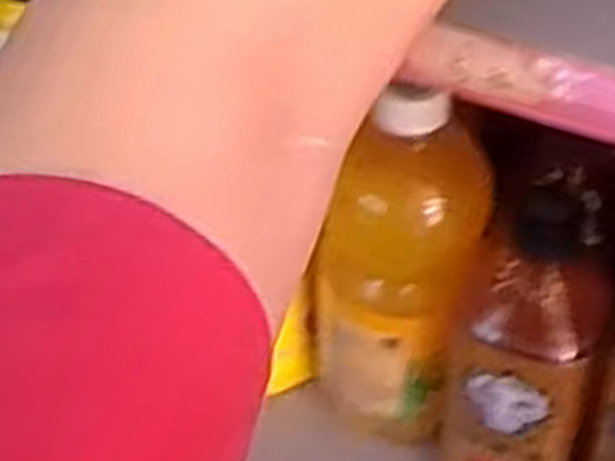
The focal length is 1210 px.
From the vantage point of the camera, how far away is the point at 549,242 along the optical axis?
474mm

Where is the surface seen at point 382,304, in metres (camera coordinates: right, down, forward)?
(0.034, 0.033, 0.553)

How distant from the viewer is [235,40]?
0.261m

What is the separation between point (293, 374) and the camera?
633mm

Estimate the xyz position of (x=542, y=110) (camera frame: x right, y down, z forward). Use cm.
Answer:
(6.9, -3.5, 35.2)

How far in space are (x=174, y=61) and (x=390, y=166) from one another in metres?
0.265

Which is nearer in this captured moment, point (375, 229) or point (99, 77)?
point (99, 77)

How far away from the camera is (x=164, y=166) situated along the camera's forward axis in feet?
0.861

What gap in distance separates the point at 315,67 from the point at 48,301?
0.080 m

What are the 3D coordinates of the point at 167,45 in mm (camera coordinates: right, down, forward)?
(-29, -39, 256)

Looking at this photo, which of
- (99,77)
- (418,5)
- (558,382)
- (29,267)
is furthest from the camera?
(558,382)

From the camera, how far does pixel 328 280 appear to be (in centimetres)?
57.7

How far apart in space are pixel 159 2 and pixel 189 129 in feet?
0.090

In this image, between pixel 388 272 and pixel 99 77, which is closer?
pixel 99 77

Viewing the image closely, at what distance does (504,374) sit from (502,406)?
0.017 m

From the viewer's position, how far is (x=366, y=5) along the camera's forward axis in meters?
0.277

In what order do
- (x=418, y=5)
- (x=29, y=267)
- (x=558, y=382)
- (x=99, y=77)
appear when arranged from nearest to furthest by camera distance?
(x=29, y=267) → (x=99, y=77) → (x=418, y=5) → (x=558, y=382)

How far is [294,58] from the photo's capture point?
269mm

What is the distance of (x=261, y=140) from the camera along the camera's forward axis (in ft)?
0.886

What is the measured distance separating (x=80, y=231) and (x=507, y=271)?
11.72 inches

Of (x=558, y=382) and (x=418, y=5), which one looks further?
(x=558, y=382)

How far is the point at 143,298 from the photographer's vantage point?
9.63 inches
